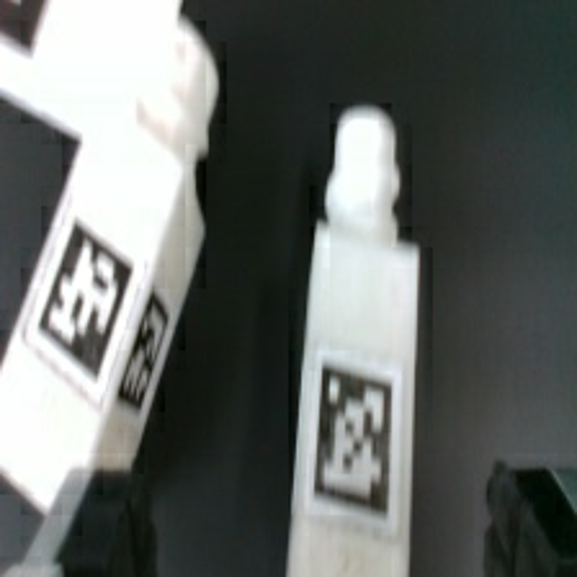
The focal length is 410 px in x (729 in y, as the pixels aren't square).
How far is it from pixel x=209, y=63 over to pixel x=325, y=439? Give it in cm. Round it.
8
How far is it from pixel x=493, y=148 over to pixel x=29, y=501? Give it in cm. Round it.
18
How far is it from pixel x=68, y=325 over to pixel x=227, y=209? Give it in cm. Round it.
6
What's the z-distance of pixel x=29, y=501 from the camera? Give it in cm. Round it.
13
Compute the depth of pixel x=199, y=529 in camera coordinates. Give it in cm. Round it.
13
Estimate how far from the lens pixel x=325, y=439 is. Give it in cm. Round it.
11
